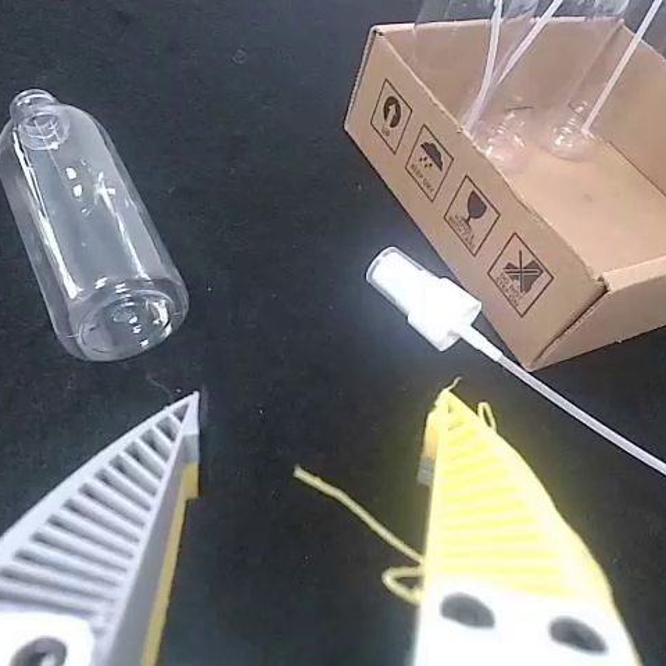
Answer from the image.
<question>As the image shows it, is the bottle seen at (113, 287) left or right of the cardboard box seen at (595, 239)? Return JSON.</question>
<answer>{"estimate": "left"}</answer>
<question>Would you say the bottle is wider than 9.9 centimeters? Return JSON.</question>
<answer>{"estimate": false}</answer>
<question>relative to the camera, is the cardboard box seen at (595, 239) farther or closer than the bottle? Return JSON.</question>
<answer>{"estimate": "farther"}</answer>
